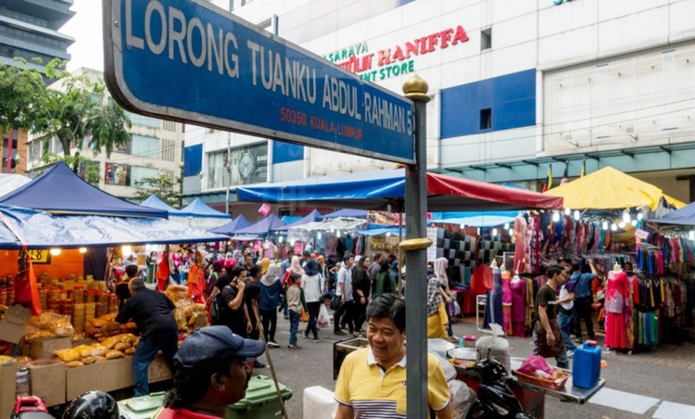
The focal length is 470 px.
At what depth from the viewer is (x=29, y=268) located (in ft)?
21.1

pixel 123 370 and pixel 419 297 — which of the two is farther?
pixel 123 370

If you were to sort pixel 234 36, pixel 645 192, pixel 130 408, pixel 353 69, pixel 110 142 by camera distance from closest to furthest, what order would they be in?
pixel 234 36 < pixel 130 408 < pixel 645 192 < pixel 110 142 < pixel 353 69

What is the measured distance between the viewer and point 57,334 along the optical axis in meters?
6.23

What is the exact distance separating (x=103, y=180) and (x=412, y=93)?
46872mm

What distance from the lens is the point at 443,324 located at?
21.8 feet

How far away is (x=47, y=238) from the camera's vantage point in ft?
19.7

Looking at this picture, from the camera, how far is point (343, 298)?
36.9 ft

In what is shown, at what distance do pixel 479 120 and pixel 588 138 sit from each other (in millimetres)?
4519

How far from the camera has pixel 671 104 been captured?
1495 centimetres

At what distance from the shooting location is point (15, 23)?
73.0 m

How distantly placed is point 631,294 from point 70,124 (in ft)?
57.1

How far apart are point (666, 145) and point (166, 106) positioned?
57.7 ft

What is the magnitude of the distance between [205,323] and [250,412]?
3729 mm

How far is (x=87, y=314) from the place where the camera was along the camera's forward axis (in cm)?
734

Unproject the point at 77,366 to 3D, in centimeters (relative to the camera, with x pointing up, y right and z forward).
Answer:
(-190, -326, 569)

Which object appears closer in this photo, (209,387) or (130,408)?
(209,387)

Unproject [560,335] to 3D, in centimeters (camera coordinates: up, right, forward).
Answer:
(-176, 299, 662)

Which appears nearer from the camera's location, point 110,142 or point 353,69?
point 110,142

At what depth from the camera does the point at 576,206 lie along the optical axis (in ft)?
33.2

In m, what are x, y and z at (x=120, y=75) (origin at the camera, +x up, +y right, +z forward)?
(0.29, -0.50, 1.04)

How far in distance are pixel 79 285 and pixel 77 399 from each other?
24.0 feet

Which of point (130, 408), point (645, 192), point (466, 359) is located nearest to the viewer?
point (130, 408)
